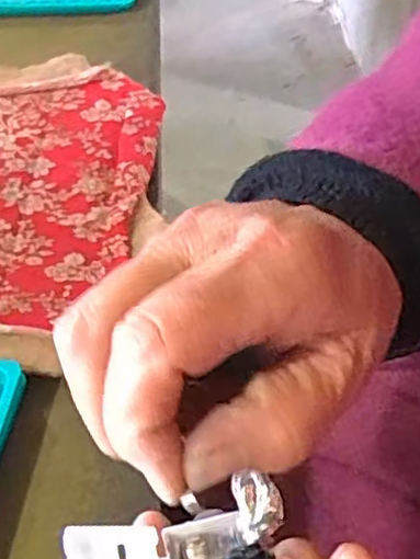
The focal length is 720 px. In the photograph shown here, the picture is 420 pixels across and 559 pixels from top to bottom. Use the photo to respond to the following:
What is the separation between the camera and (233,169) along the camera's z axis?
4.649 ft

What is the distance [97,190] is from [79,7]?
0.629ft

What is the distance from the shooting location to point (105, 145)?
0.41 meters

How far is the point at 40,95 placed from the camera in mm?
443

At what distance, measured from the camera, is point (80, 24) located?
19.74 inches

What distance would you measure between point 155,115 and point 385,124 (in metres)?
0.18

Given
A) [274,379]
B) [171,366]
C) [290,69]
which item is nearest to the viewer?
[171,366]

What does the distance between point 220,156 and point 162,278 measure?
1239mm

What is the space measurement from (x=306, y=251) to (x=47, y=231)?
20.9 cm

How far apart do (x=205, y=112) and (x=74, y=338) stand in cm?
133.8

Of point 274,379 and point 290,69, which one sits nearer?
point 274,379

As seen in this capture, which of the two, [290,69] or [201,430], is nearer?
[201,430]

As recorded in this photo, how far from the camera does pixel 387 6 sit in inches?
53.40

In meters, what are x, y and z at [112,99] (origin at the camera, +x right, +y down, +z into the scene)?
(-0.060, -0.111, 0.438)

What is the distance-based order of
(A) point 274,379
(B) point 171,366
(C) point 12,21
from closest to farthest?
(B) point 171,366, (A) point 274,379, (C) point 12,21

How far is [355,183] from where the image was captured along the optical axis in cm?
24.5

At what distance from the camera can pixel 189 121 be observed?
1459 millimetres

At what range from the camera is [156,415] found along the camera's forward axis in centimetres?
18.6

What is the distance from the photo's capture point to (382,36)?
144.7 cm

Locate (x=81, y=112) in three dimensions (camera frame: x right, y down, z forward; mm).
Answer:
(-79, -102, 432)

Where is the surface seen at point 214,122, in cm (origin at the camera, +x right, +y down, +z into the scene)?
(0.6, -32.1, 147.2)

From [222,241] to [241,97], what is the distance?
4.506 ft
